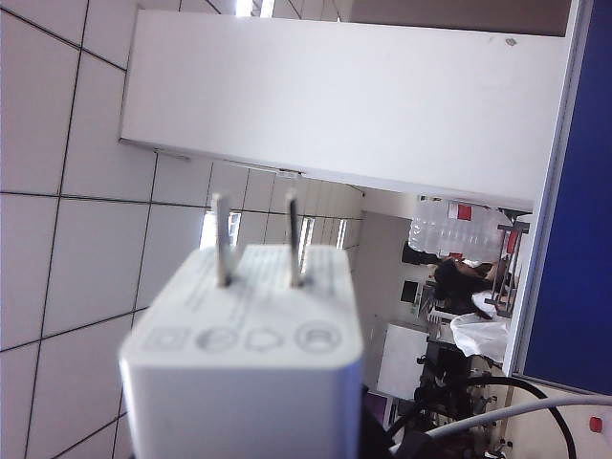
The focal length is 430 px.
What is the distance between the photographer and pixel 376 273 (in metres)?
4.793

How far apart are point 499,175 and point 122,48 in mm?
1803

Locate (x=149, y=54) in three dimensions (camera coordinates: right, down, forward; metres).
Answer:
(-0.795, -0.851, 2.147)

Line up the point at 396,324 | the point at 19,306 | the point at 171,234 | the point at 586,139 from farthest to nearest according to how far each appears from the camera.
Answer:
1. the point at 396,324
2. the point at 171,234
3. the point at 19,306
4. the point at 586,139

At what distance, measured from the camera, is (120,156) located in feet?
7.206

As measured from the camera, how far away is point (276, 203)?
404.3 centimetres

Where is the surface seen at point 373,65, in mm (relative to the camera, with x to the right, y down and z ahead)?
(264, -695, 1863)

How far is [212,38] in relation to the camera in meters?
2.061

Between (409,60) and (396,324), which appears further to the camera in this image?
(396,324)

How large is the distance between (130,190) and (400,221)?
3091 mm

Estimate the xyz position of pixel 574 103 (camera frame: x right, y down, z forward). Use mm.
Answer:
(392, -185, 651)

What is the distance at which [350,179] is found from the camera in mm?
1994

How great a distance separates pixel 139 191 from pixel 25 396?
1091 millimetres

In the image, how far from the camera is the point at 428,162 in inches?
70.76

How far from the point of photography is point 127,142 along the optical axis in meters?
2.209

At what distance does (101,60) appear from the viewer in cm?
197.7

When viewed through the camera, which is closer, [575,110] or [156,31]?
[575,110]

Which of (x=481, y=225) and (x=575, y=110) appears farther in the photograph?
(x=481, y=225)

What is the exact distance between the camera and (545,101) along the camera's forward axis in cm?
168.8

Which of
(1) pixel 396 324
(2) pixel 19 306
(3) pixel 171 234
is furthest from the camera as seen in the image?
(1) pixel 396 324

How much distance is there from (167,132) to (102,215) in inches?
20.55

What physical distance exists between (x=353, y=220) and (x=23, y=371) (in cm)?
345.4

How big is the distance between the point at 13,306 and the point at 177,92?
1.173 metres
